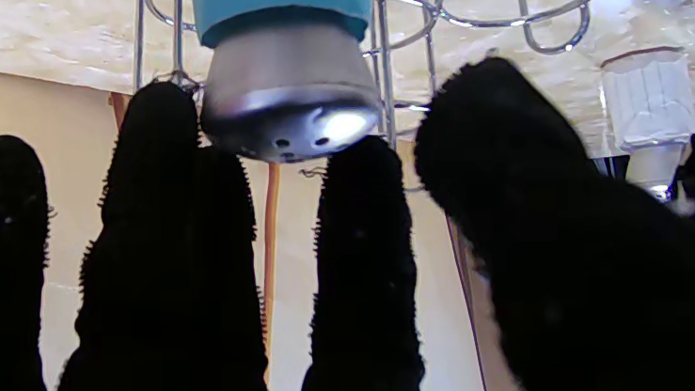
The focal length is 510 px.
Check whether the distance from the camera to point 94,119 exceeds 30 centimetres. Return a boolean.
True
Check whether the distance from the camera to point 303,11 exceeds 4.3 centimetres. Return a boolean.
True
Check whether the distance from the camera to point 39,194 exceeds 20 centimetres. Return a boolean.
False
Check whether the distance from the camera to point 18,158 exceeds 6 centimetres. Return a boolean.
True
